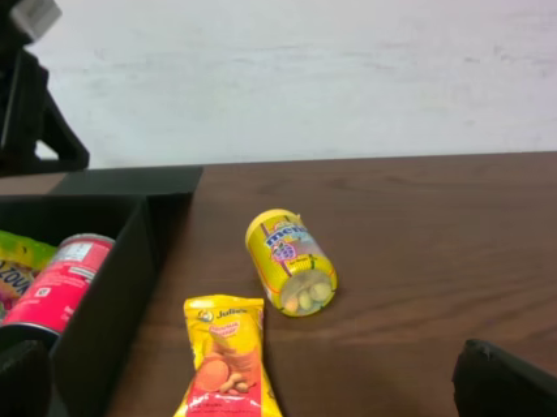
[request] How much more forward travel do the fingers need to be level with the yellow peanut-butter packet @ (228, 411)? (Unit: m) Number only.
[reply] 0.11
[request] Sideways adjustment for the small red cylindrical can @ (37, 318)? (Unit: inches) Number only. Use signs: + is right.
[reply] -5
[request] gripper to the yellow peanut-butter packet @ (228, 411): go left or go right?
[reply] left
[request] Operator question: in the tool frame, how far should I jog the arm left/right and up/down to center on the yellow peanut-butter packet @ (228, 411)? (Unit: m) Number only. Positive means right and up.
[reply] (-0.01, -0.14)
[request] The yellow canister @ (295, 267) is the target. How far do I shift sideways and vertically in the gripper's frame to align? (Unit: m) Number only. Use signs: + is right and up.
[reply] (0.03, -0.09)
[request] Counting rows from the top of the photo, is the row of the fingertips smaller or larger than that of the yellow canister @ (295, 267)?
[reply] larger
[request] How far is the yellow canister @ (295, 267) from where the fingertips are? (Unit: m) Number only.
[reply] 0.22
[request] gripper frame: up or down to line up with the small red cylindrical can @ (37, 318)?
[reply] down
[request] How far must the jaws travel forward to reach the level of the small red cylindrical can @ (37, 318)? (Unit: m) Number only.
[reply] 0.14
